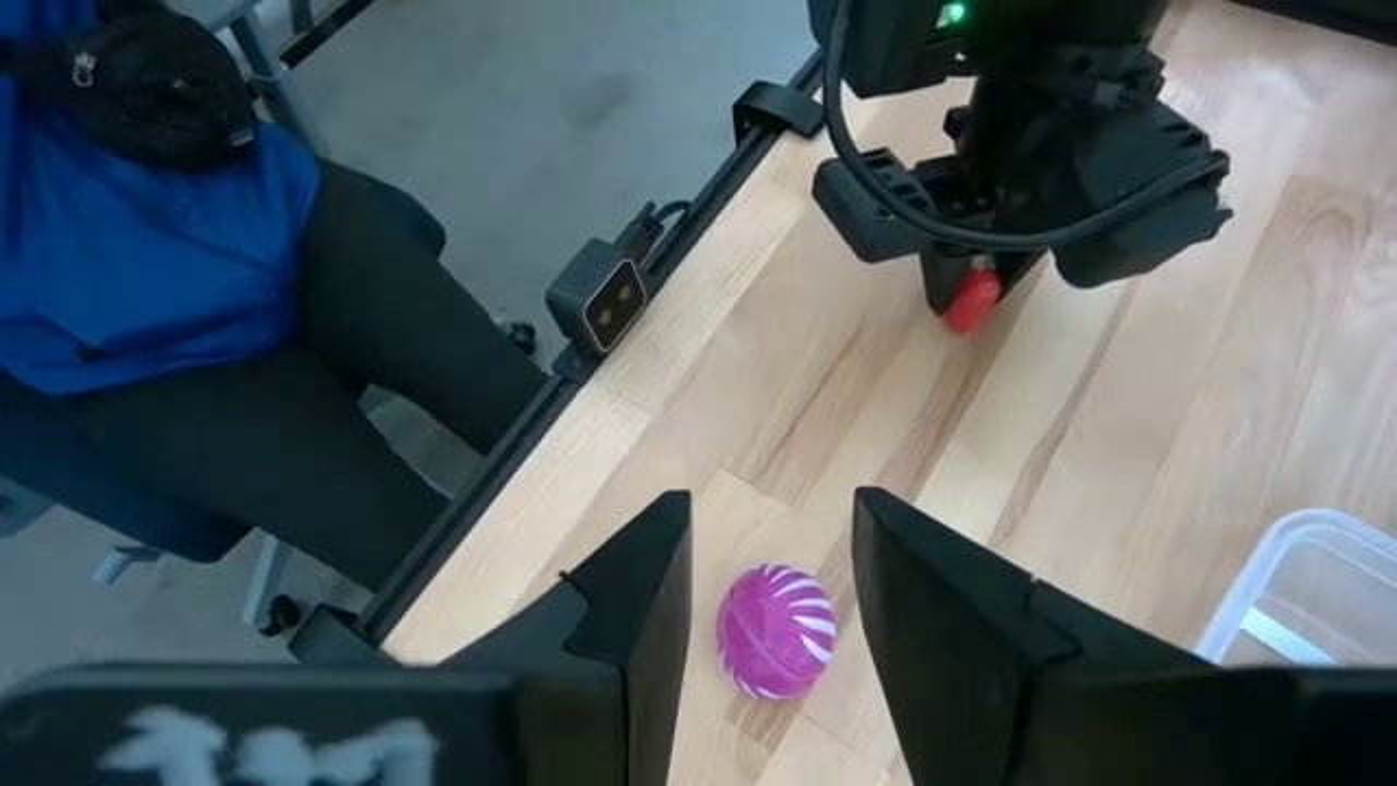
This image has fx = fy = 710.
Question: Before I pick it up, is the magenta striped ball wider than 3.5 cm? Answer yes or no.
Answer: yes

